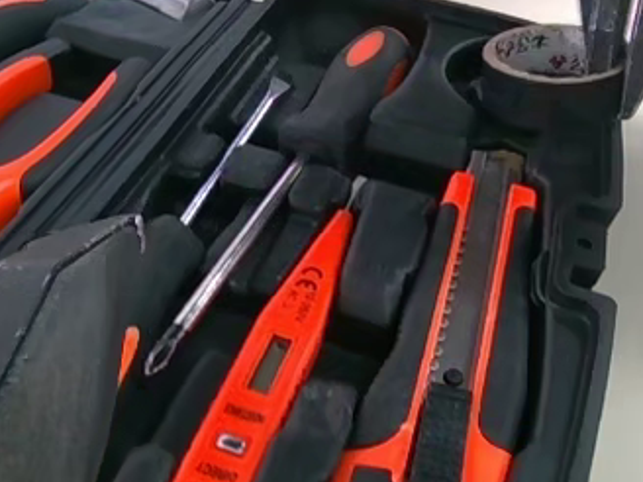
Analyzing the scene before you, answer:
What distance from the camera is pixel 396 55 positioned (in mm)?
283

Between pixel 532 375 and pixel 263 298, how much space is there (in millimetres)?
73

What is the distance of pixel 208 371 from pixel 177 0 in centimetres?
17.3

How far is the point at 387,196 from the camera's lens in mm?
231

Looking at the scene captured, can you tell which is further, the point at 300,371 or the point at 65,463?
the point at 300,371

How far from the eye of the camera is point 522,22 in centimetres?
29.2

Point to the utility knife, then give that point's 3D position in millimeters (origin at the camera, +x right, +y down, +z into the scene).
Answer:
(457, 351), at (34, 28, 194)

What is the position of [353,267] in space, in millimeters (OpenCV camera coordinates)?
(9, 7, 211)

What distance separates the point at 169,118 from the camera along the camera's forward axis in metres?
0.245

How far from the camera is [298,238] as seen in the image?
0.222m

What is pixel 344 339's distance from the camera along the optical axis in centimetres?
20.8

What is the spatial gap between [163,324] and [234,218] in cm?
4.7

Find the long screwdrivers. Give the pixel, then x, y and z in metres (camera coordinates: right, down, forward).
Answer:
(349,98), at (0.010, -0.048, 0.260)

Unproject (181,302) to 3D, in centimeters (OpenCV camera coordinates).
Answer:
(-3.7, 1.6, 20.4)

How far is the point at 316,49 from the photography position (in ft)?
0.999

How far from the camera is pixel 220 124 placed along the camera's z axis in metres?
0.260

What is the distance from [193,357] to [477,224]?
0.090m

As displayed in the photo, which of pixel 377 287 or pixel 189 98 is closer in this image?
pixel 377 287

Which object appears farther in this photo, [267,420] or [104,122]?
[104,122]

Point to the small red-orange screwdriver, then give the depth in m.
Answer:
(253, 388), 0.183 m
